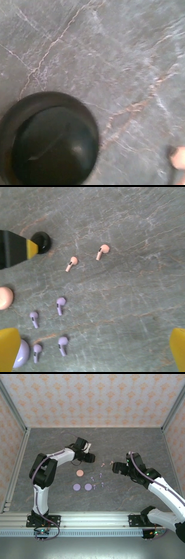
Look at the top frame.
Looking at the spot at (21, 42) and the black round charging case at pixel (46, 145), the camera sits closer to the black round charging case at pixel (46, 145).
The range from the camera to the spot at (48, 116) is 0.097 m.
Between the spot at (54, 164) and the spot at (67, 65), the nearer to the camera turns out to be the spot at (54, 164).
